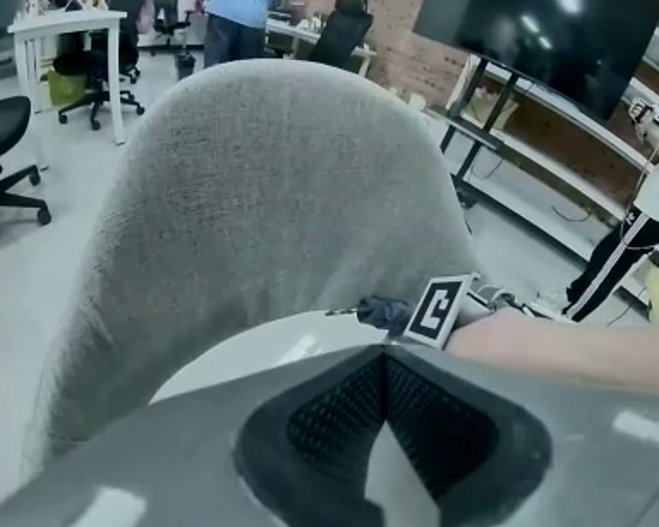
- How far does the camera sit from point (x=503, y=138)?
- 1462 mm
- Quick one: depth of point (x=189, y=177)?
- 167 mm
- Range to point (x=431, y=157)?
- 213 mm
- Hey, which is nearer the camera, point (x=544, y=81) or point (x=371, y=84)?
- point (x=371, y=84)
- how far away is point (x=579, y=241) from the camera in this shot
- 1490 mm
- Estimate the camera's range to point (x=486, y=23).
- 791 mm
- Distance of point (x=579, y=241) relative to point (x=503, y=138)?
- 1072 mm
